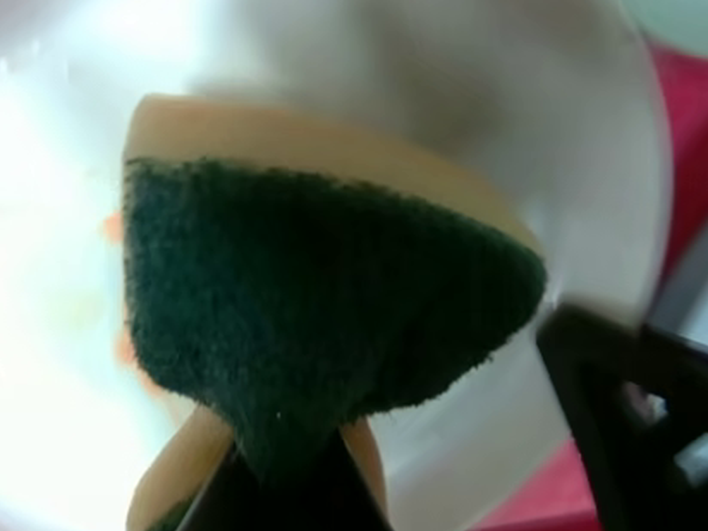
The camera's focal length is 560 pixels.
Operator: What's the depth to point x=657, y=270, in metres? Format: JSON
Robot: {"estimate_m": 0.168}
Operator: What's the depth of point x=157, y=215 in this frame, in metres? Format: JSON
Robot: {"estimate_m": 0.064}
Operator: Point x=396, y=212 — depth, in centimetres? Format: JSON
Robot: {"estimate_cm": 7.3}
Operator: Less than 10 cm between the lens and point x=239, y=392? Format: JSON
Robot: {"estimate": true}
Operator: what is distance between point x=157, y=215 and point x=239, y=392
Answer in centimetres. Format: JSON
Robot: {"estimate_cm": 2.5}
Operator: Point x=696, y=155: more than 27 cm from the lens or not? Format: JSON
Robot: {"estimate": false}
